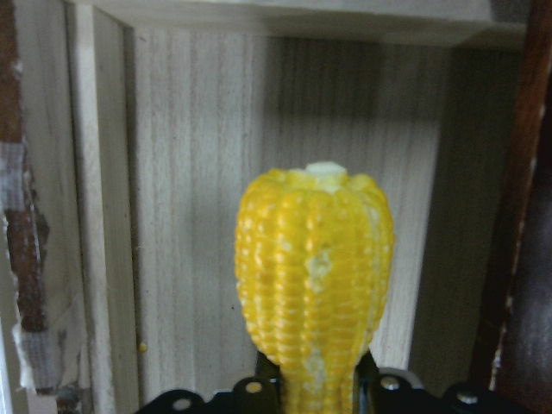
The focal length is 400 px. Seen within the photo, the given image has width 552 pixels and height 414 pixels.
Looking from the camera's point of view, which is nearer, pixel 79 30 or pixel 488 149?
pixel 79 30

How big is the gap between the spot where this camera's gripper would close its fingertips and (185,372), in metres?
0.09

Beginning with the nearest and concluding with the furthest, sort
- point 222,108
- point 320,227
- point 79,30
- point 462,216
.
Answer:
point 320,227 → point 79,30 → point 222,108 → point 462,216

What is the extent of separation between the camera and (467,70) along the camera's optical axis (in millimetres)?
194

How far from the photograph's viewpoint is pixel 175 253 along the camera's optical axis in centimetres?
19.7

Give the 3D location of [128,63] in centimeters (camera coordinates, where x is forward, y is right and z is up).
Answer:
(17.5, -6.6, 6.4)

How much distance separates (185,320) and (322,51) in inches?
5.83

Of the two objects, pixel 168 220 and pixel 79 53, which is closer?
pixel 79 53

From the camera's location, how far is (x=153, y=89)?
0.589ft

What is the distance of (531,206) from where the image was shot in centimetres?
11.9

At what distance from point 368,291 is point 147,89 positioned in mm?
131

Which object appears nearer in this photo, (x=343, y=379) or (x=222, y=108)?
(x=343, y=379)

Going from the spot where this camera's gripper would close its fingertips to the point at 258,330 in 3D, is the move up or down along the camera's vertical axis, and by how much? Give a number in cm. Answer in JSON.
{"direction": "up", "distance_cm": 2.0}

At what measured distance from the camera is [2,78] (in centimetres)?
10.9

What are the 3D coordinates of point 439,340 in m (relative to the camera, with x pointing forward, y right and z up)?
(0.227, 0.091, -0.075)

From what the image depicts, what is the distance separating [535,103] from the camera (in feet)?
0.38

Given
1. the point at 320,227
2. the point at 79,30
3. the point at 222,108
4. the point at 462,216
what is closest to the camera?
the point at 320,227

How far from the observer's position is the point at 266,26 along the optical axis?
160mm

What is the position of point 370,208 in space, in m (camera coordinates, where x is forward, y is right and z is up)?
(0.115, 0.027, 0.000)

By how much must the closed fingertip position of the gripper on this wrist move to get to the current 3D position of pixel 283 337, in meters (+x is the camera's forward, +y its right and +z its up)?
(-0.043, -0.011, 0.020)

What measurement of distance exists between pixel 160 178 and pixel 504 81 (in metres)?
0.17

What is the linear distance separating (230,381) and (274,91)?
0.15 m

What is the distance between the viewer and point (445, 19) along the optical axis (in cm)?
13.9

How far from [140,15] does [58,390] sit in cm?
13.8

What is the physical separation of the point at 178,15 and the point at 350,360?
135 millimetres

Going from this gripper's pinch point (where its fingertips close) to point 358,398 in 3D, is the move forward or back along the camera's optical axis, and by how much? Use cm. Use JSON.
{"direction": "back", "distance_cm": 3.4}

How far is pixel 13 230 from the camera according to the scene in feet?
0.39
